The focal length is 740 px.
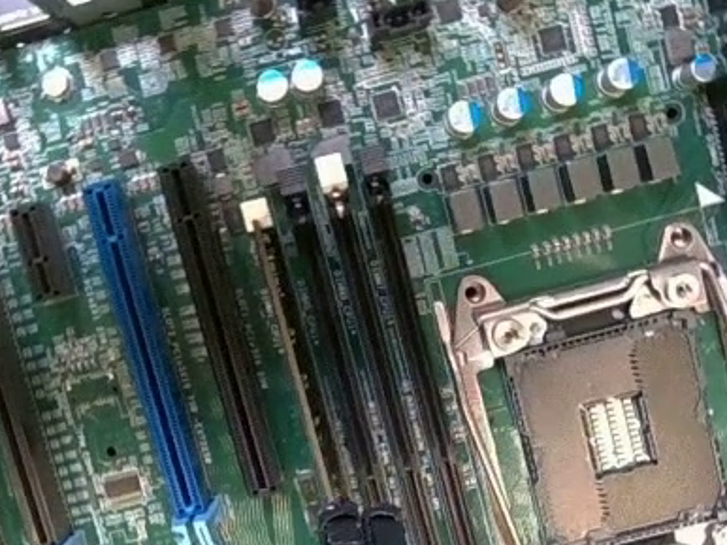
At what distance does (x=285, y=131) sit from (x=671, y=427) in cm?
13.0

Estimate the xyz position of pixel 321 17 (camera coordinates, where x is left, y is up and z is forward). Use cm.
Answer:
(1.1, 6.4, 19.2)

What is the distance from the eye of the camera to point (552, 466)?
202mm

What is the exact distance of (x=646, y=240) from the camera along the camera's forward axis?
0.669 ft

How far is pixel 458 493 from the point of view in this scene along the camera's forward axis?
19.8 centimetres

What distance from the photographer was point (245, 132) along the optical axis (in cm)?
19.8

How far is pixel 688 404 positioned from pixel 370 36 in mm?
129

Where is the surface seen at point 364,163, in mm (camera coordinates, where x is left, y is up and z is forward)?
(0, 26, 181)

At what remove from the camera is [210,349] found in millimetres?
189

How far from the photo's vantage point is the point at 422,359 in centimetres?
19.6

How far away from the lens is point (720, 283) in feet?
0.67

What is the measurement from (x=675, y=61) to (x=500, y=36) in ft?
0.15

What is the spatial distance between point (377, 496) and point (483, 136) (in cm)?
10.0

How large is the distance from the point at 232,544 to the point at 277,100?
0.395 ft

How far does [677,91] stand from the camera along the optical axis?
204 millimetres

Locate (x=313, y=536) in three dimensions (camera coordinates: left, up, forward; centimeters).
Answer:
(1.4, -7.3, 20.1)

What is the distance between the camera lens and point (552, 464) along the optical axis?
20.2 centimetres

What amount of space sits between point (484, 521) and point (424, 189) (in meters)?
0.09
